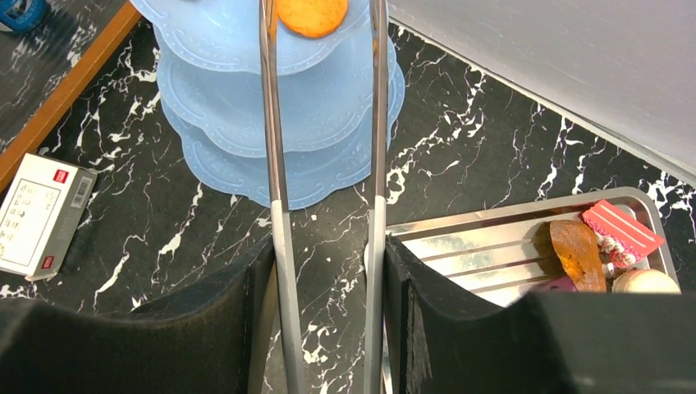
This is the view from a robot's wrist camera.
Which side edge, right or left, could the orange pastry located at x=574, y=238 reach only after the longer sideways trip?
left

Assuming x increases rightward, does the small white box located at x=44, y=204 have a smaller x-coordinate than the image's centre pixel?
yes

